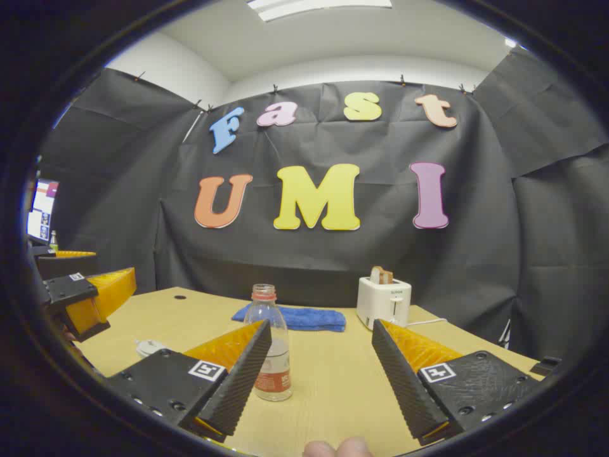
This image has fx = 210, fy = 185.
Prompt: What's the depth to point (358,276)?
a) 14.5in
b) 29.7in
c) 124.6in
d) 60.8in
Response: b

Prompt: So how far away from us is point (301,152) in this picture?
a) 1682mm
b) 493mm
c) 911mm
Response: c

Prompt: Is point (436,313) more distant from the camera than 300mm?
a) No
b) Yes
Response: b

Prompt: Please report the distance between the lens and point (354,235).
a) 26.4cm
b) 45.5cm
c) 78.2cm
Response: c

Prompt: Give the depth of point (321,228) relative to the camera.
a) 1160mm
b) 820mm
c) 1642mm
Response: b

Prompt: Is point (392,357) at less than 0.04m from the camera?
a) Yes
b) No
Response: b

